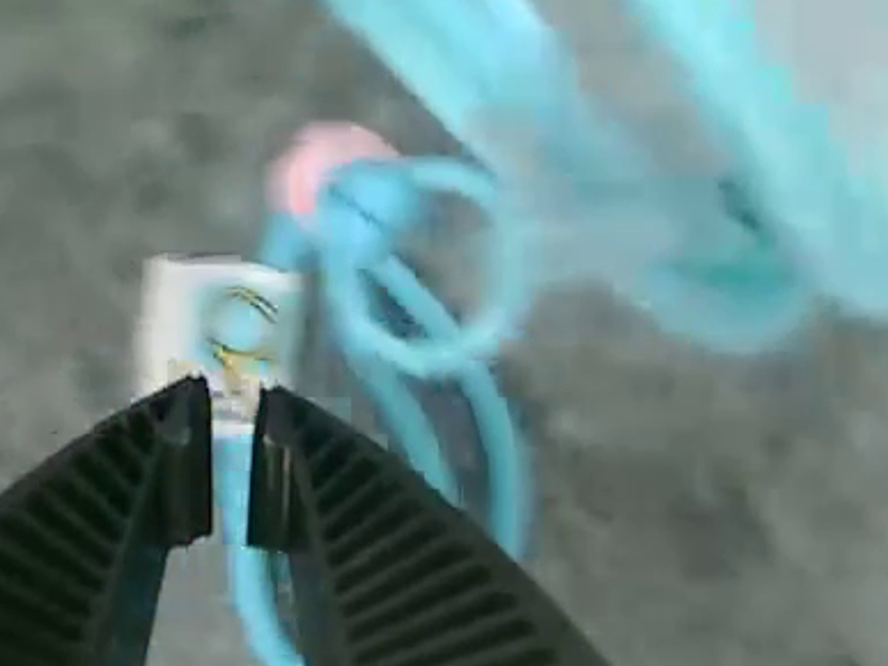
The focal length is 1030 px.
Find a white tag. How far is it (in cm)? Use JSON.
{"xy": [219, 318], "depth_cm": 17.4}
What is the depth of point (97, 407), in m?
0.173
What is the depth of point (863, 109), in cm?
18.4
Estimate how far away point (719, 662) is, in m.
0.181
